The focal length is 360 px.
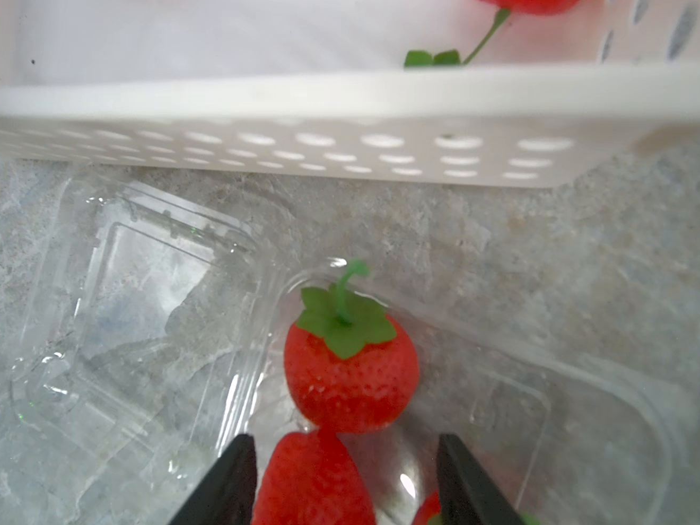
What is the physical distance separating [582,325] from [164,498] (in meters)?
0.176

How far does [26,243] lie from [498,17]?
0.239 metres

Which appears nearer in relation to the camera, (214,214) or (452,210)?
(452,210)

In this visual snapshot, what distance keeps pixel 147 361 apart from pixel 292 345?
88mm

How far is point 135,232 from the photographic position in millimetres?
165

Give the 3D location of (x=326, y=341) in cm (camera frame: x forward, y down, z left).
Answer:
(10.8, 2.2, 0.7)

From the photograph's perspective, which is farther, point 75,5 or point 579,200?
point 75,5

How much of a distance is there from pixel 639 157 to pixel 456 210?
0.054 metres

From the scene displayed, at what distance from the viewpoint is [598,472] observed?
0.354 feet

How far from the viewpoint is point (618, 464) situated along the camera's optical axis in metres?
0.106

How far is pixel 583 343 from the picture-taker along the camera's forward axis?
10.9cm

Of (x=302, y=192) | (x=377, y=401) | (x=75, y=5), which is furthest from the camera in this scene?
(x=75, y=5)

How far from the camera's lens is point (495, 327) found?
0.384 ft

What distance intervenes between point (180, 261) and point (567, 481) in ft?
0.526

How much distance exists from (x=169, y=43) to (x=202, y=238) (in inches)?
3.37

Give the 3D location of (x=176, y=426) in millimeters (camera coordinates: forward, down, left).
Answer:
(156, 65, 74)

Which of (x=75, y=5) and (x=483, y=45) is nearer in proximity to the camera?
(x=483, y=45)

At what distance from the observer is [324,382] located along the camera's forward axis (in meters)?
0.105

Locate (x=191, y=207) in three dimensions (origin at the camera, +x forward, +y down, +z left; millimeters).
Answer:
(155, -22, 69)

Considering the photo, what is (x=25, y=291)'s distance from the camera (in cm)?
18.7

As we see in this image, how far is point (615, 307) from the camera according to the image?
0.350 feet

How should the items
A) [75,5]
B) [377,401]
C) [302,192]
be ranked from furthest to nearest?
[75,5]
[302,192]
[377,401]

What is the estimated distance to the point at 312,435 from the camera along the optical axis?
0.380 feet
